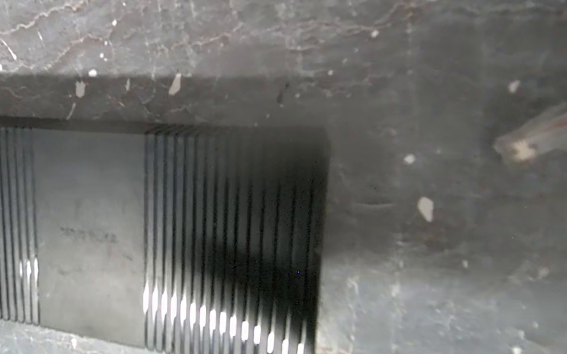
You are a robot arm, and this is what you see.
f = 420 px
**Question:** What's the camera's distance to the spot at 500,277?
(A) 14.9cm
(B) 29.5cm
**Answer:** A

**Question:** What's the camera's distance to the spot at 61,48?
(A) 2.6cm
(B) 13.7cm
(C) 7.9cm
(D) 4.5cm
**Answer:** B

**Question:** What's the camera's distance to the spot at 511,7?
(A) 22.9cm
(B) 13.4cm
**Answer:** B

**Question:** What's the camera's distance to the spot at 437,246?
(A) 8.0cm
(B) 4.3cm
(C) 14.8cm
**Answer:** C

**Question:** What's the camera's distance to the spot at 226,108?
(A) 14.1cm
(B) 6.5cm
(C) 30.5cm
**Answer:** A

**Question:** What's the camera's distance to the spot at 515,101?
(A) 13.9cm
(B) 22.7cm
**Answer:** A

